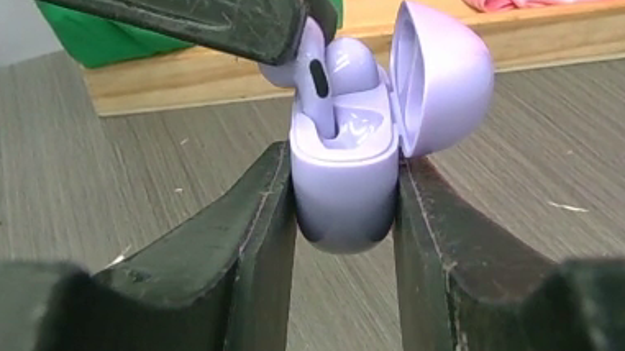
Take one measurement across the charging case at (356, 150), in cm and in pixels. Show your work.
Actual size: about 4.8 cm
Endpoints: (299, 219), (462, 24)
Apparent size = sqrt((462 - 299)^2 + (219 - 24)^2) = 254 px
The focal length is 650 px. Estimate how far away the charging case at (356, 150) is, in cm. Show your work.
Depth = focal length * actual size / apparent size = 650 * 4.8 / 254 = 12.3 cm
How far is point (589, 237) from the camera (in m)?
0.396
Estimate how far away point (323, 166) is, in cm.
11.2
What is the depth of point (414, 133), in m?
0.116
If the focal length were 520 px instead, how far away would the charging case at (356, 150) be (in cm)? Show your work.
Depth = focal length * actual size / apparent size = 520 * 4.8 / 254 = 9.8 cm
